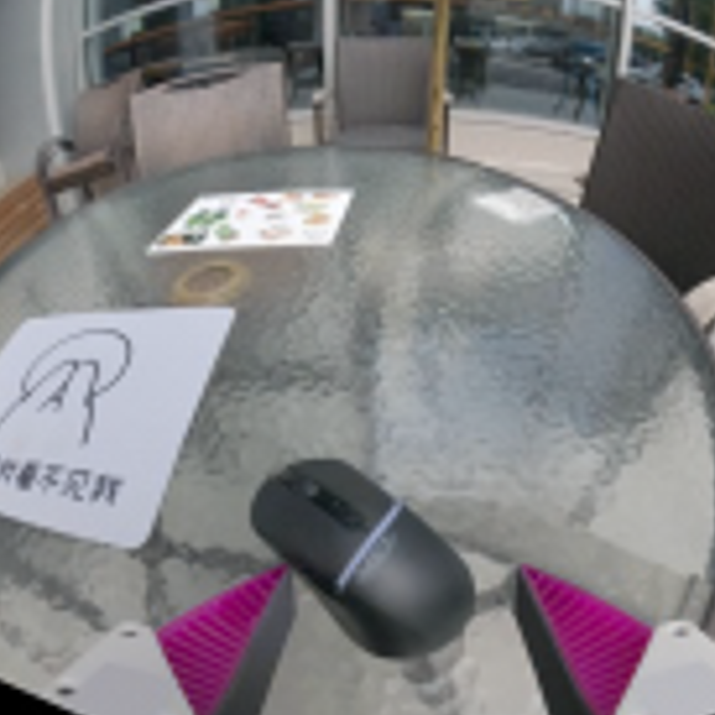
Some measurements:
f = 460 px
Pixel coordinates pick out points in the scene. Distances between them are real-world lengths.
est. distance point (159, 420) to point (148, 634) = 0.2 meters
point (373, 49) distance from point (477, 23) = 0.9 meters
depth at point (373, 49) = 2.0 meters
extra depth of point (477, 39) over point (148, 634) = 2.3 meters
camera range to point (477, 23) = 2.3 meters
point (482, 70) minus point (122, 649) depth = 2.4 meters
depth of point (159, 420) = 0.3 meters
